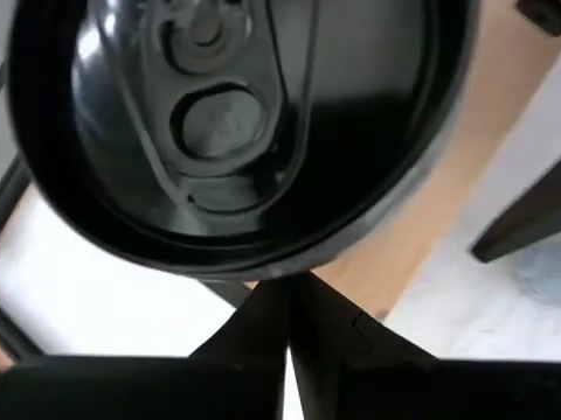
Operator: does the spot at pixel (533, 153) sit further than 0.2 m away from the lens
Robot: Yep
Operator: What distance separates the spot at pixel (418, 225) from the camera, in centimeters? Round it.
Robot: 18 cm
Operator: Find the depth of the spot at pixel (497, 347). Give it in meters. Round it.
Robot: 0.30 m
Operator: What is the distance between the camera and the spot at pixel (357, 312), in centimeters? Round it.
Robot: 8 cm
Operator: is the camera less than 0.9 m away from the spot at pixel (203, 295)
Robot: Yep
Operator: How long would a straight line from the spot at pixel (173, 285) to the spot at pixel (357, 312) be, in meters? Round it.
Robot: 0.31 m
